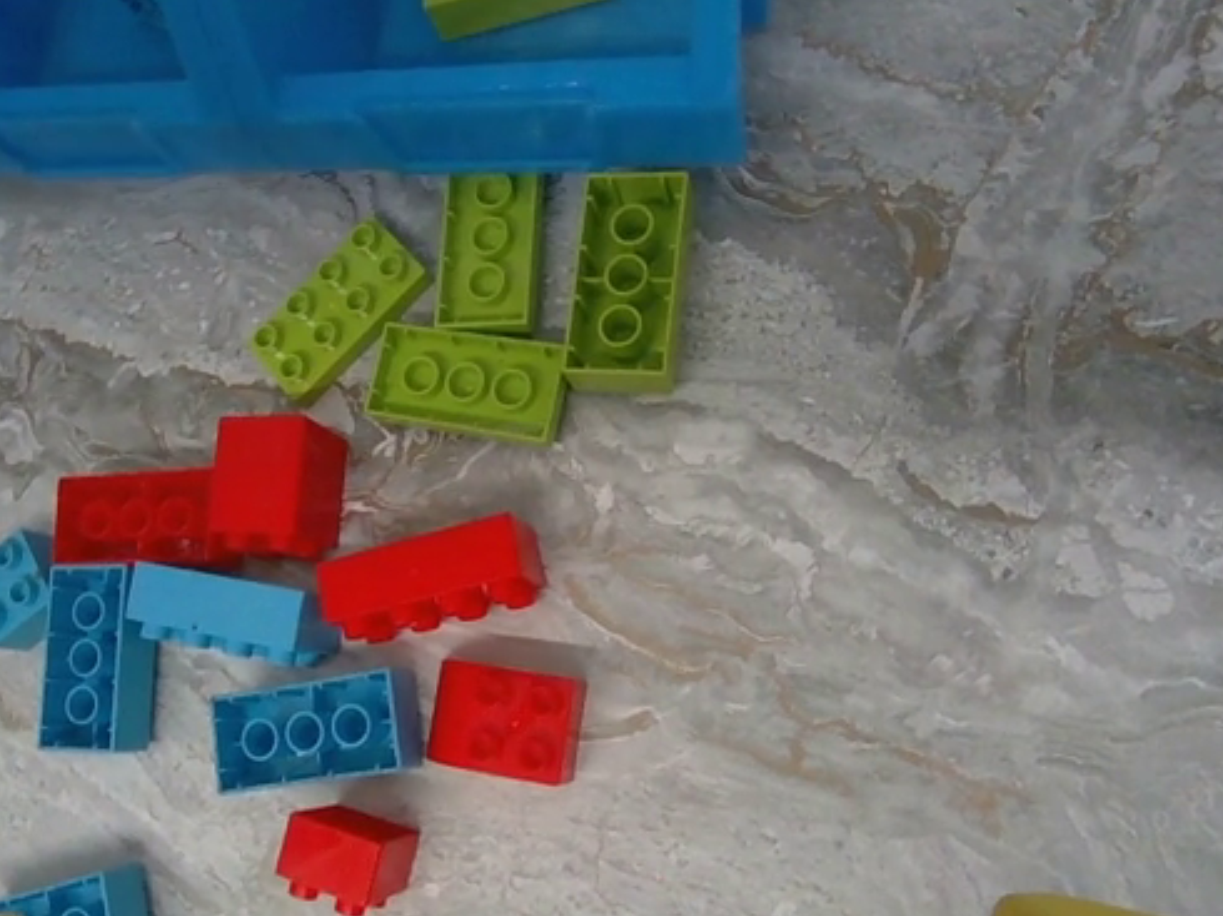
> Which way would you flick the light-blue brick at x=238, y=617, right or left from the camera's view, to shrink its gap to the red square lego at x=505, y=720?
Right
> If you subtract the horizontal image position of the light-blue brick at x=238, y=617 from that of the red square lego at x=505, y=720, measured from the left edge, is the result positive?
Yes
